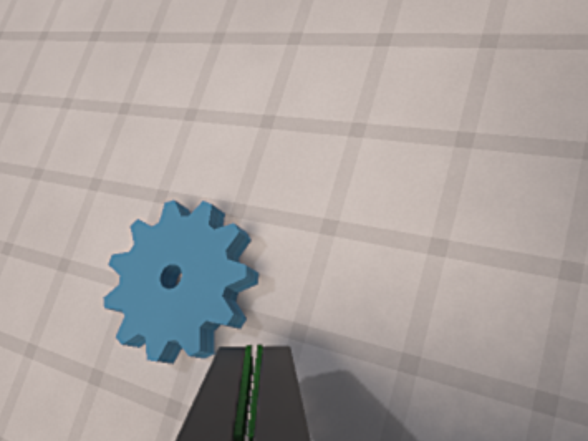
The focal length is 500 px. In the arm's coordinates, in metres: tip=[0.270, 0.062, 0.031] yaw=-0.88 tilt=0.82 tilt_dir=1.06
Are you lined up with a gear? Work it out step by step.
Gear: at (197, 289)
Where the gripper would land if it went straight down: (280, 361)
Gap right in the image ≈ -0.021 m
Gap up in the image ≈ 0.020 m
Image right, in the arm's axes = (cos(yaw), sin(yaw)) = (cos(-0.88), sin(-0.88)) = (0.637, -0.771)
Image up, in the arm's axes = (-sin(yaw), cos(yaw)) = (0.771, 0.637)
Move = gap right * image right + gap up * image up = -0.021 * (0.637, -0.771) + 0.020 * (0.771, 0.637) = (0.002, 0.029) m
Target = tip + move = (0.270, 0.062) + (0.002, 0.029) = (0.272, 0.091) m
Length of the move = sqrt(0.002^2 + 0.029^2) = 0.029 m
Lined up (within 0.02 m)? 0.029 >= 0.02, so no
